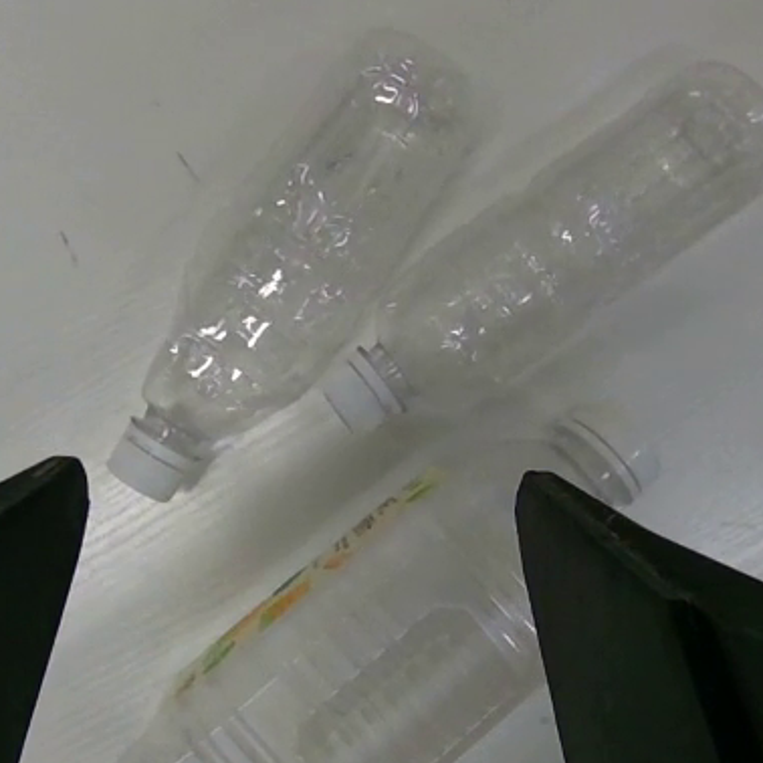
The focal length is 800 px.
Determine whether the short bottle at pixel (394, 648) is down or up from the long bottle at pixel (511, 285) in the image.
[a] up
[b] down
Answer:
b
Does the gripper move toward the long bottle at pixel (511, 285) when it travels right?
[a] No
[b] Yes
Answer:
b
To line up sideways with the short bottle at pixel (394, 648), should the gripper move to the left or to the right?
[a] left
[b] right
Answer:
b
